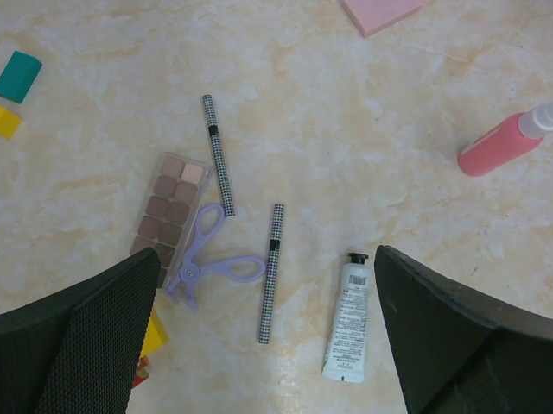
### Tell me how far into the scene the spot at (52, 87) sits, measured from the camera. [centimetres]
That's 38.5 cm.

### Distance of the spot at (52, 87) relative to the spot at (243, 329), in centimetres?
About 31.9 cm apart.

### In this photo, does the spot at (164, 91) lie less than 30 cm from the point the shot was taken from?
no

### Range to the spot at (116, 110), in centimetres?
38.1 cm.

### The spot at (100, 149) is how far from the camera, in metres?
Its depth is about 0.372 m.

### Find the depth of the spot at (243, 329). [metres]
About 0.341 m from the camera.

